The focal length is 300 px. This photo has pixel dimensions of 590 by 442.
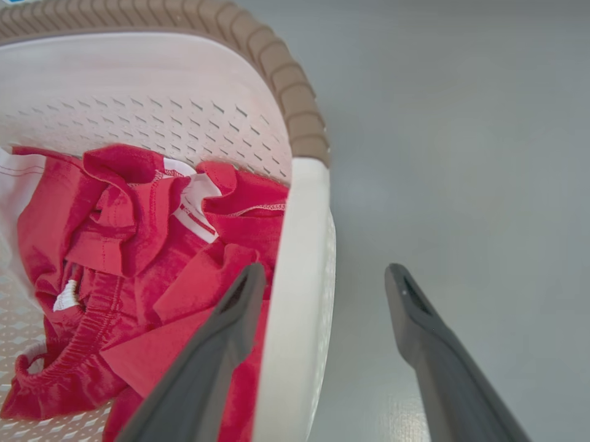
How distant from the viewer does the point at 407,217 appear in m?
0.199

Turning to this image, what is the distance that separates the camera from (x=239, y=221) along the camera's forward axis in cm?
20.1

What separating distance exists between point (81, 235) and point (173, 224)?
0.225 feet

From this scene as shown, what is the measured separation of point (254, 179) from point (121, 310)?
0.464 ft

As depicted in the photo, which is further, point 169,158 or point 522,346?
point 169,158

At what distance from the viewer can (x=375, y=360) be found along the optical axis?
18.5cm

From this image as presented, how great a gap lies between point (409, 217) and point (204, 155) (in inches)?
5.61

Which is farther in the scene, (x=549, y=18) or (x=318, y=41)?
(x=318, y=41)

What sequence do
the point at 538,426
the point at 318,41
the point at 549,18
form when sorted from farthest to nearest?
1. the point at 318,41
2. the point at 549,18
3. the point at 538,426

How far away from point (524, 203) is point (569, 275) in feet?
0.158

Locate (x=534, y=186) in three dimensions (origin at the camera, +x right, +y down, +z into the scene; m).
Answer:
(0.145, -0.021, 0.171)

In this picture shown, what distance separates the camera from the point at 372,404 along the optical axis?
7.06 inches

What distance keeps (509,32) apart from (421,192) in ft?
0.408

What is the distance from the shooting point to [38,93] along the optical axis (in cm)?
17.9

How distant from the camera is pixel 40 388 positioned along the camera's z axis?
0.206 meters

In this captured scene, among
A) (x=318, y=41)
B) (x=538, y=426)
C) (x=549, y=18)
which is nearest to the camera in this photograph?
(x=538, y=426)

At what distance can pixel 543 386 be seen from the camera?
0.148 meters

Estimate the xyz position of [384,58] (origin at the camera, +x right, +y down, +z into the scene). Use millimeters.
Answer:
(68, -123, 231)

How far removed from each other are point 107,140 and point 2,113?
0.057 meters

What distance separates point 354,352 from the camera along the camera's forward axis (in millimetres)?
191

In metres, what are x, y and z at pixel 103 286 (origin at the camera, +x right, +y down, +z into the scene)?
(-0.140, 0.048, 0.226)

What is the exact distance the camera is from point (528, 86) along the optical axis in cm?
18.4
